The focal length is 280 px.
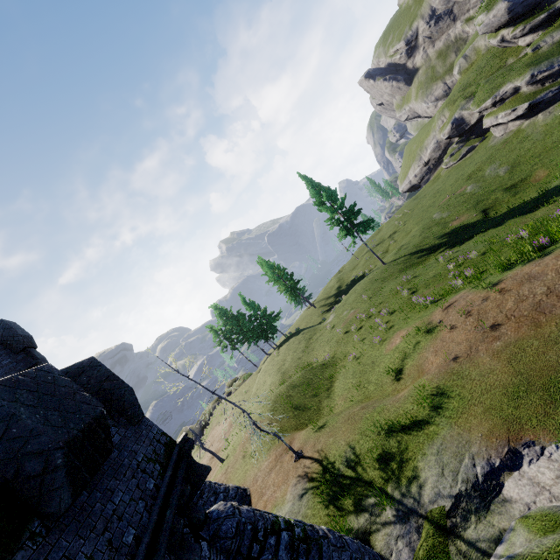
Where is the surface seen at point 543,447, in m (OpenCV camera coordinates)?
(7.01, 4.46, 7.45)

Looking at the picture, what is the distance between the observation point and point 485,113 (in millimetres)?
37875

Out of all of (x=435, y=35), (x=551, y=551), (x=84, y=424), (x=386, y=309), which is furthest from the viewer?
(x=435, y=35)

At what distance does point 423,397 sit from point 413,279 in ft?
51.6

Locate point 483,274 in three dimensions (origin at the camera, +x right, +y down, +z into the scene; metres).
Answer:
(11.92, -0.33, 16.41)

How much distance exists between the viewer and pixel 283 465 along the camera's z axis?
48.2 ft

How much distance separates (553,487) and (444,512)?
2.68 metres

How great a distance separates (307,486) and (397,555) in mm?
4852

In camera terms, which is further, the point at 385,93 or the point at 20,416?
the point at 385,93

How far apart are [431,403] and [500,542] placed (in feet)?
16.1

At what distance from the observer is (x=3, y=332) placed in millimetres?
13547

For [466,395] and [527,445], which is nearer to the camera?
[527,445]

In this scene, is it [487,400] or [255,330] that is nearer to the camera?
[487,400]

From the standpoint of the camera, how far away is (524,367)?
938 centimetres

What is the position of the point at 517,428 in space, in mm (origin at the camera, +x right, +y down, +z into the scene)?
(6927, 4324, 8164)

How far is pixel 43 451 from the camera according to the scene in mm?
3609

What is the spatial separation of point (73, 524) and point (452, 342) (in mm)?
13979

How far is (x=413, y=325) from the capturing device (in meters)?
16.9

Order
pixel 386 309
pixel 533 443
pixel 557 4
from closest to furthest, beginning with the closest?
1. pixel 533 443
2. pixel 386 309
3. pixel 557 4

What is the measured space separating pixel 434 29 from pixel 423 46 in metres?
3.24

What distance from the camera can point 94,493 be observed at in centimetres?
432

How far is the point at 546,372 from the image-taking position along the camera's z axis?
8797 mm

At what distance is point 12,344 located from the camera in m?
13.6
